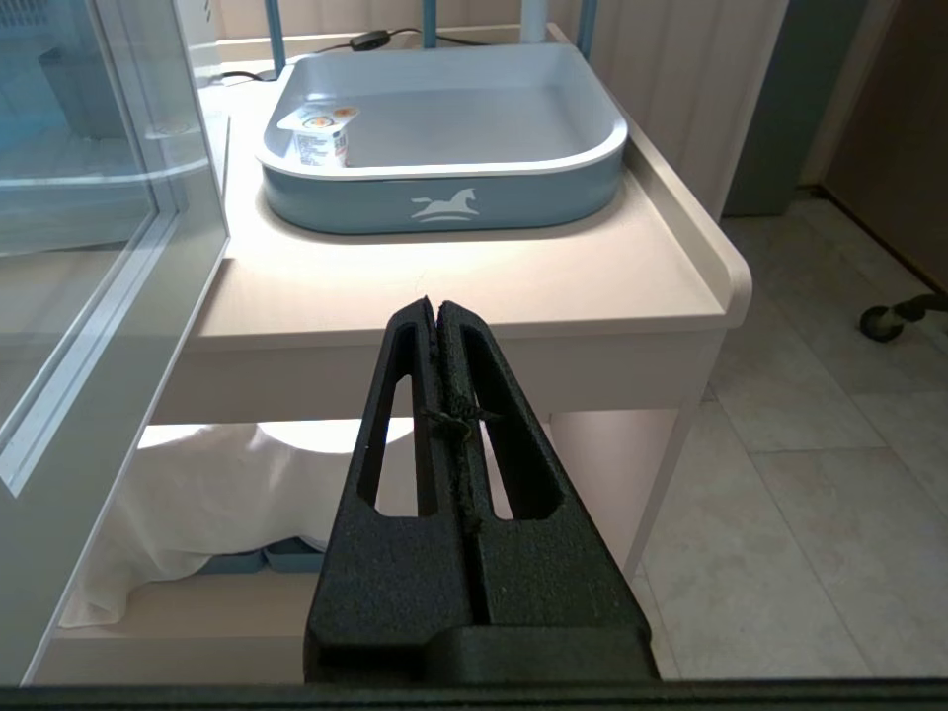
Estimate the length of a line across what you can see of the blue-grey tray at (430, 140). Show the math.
Actual size ≈ 33.5 cm
Edge pixels: (261, 165), (620, 113)
Apparent size = sqrt((620 - 261)^2 + (165 - 113)^2) = 363 px
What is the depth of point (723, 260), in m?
0.46
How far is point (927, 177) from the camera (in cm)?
186.0
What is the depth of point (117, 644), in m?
0.83
